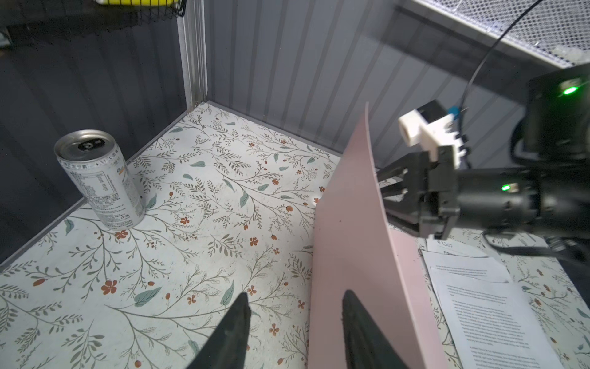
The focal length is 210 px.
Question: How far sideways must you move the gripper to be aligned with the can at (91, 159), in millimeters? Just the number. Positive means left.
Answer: +229

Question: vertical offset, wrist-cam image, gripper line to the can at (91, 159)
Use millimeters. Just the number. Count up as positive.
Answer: +7

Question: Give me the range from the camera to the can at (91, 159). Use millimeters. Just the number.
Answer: 234

